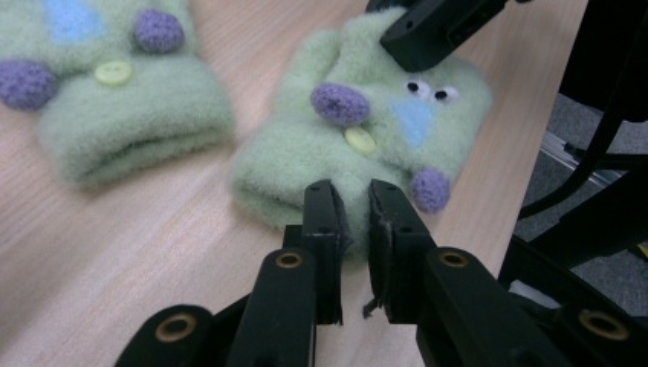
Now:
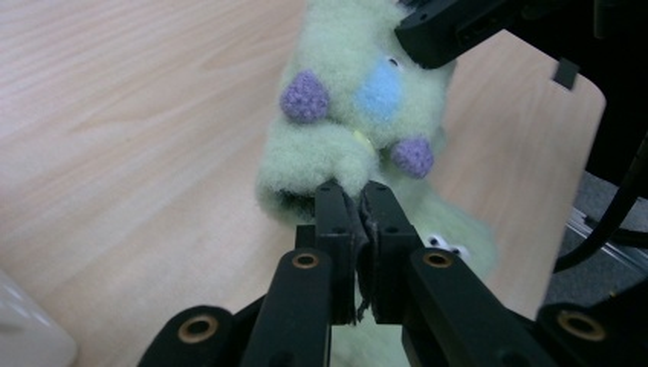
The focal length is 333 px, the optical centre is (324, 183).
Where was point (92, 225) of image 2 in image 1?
out of view
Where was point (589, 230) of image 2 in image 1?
[570, 157]
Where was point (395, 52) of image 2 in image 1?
moved
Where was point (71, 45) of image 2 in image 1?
out of view
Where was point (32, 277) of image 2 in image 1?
out of view
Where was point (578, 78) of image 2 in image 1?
out of view
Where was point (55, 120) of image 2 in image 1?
out of view
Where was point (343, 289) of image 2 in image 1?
on the gripper
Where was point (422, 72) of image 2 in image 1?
moved
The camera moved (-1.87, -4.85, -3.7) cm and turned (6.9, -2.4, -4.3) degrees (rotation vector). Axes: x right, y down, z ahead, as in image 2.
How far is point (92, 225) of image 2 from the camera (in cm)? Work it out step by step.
In image 1: out of view, so can't triangulate
Depth by eye: about 15.7 cm
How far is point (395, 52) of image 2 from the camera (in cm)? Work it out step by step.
In image 1: it moved, so can't triangulate
Depth by eye: about 12.4 cm
